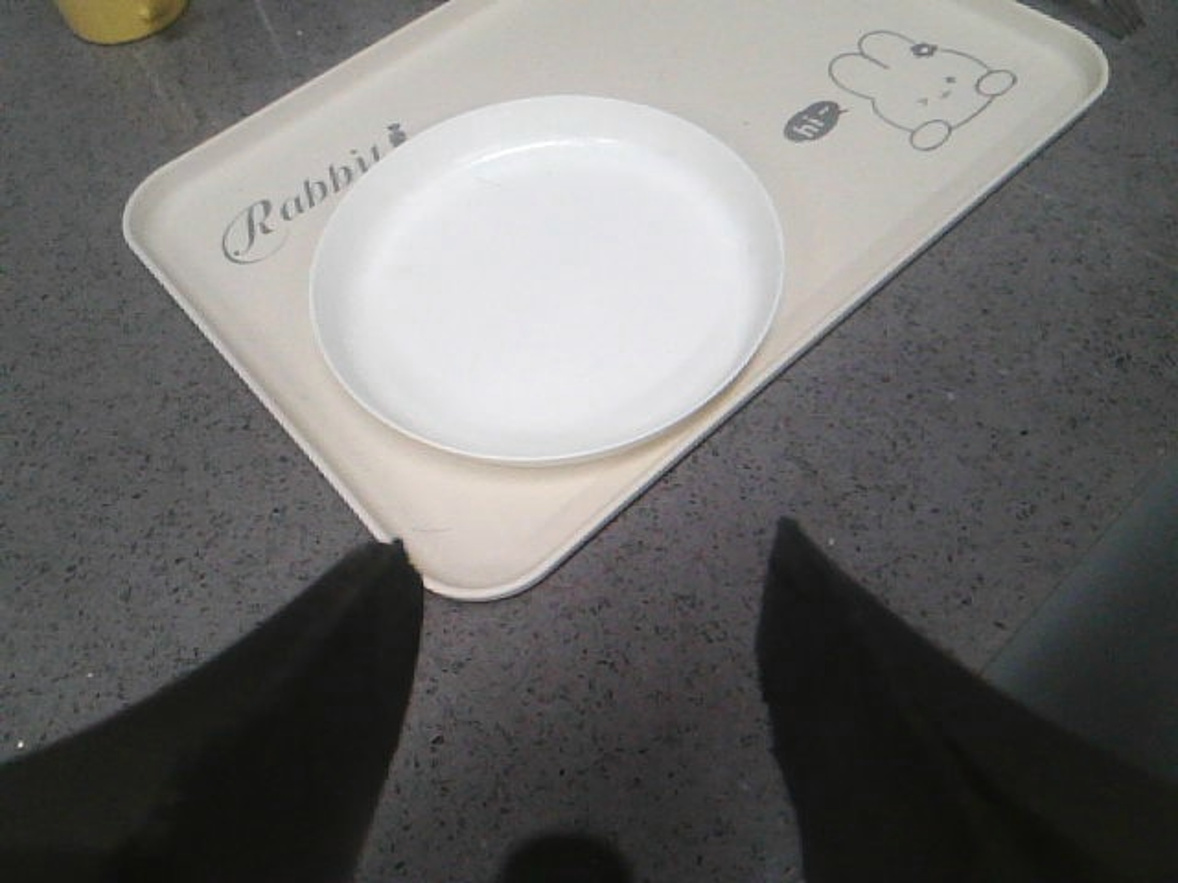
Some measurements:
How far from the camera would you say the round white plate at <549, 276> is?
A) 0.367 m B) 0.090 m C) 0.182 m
A) 0.367 m
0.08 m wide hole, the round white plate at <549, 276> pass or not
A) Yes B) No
B) No
